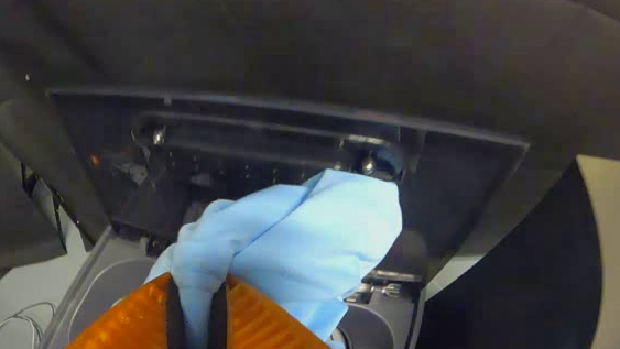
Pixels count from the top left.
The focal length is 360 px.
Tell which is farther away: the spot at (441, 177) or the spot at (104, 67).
the spot at (104, 67)
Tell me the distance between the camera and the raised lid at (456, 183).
24.3 centimeters
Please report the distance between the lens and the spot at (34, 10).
44.4 centimeters
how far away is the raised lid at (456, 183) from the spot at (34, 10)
71.1 centimeters
